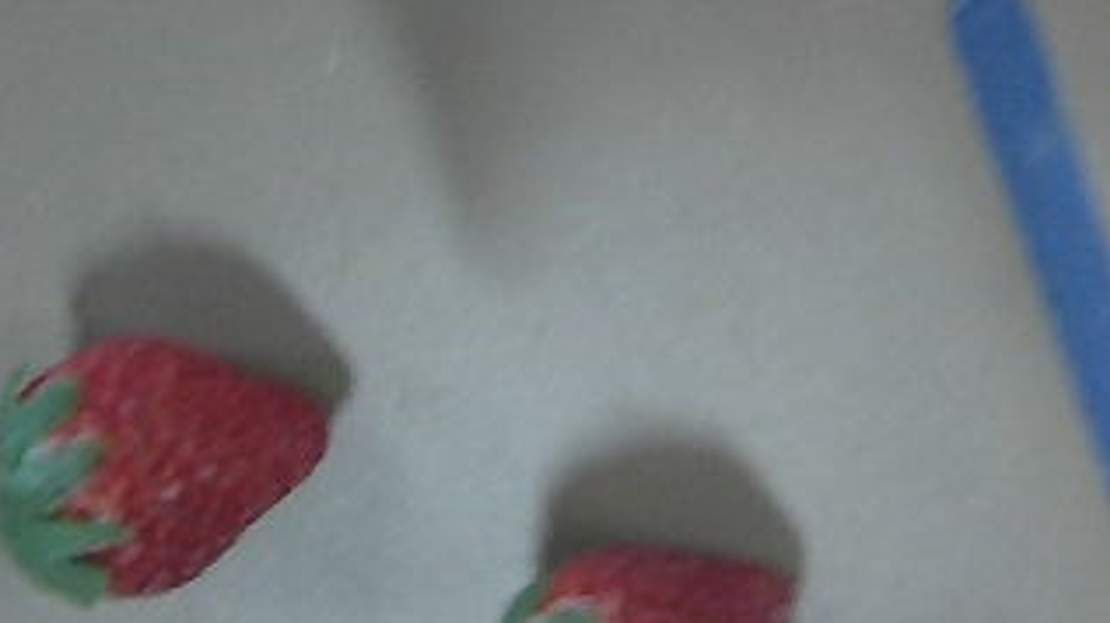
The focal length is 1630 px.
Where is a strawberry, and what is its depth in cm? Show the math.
Location: (145, 453)
Opposite edges: (95, 601), (193, 350)
Span in pixels = √((193 - 95)² + (601 - 350)²) = 269 px
Real span ≈ 3.1 cm
Distance from the camera = focal length · real span / span in pixels = 1630 · 3.1 / 269 = 18.8 cm
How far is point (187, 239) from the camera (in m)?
0.209
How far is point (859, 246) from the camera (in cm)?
20.0
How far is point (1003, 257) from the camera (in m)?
0.198
